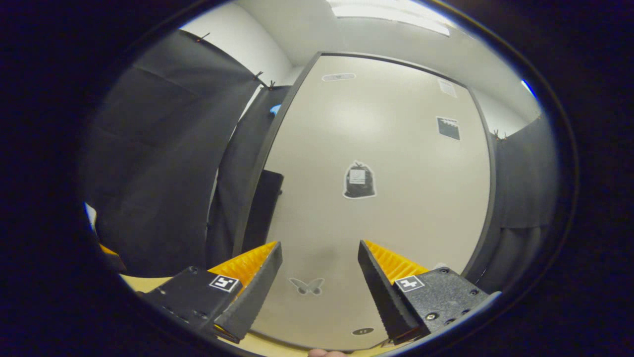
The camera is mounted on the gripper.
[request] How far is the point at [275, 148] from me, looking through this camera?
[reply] Around 23.4 cm.
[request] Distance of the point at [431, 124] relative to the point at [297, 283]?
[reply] Around 34.3 cm.
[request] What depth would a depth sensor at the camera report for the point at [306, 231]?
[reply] Around 20.2 cm.
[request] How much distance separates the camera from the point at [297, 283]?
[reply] Around 19.0 cm.
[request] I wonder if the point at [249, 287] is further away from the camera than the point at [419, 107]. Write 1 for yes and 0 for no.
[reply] 0
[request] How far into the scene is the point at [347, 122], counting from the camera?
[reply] Around 22.0 cm.
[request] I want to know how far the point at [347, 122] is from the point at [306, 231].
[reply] Around 18.6 cm.
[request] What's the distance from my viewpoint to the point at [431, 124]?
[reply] Around 19.0 cm.
